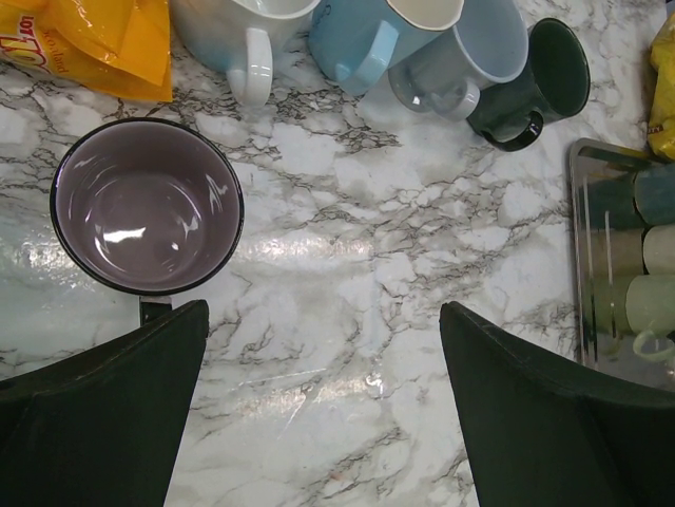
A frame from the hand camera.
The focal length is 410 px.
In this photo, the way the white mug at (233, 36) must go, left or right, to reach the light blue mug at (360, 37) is right.
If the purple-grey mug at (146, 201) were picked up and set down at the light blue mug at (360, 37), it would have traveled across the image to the right.
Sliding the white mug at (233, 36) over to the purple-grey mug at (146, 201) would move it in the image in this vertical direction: down.
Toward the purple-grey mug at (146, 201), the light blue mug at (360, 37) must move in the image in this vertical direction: down.
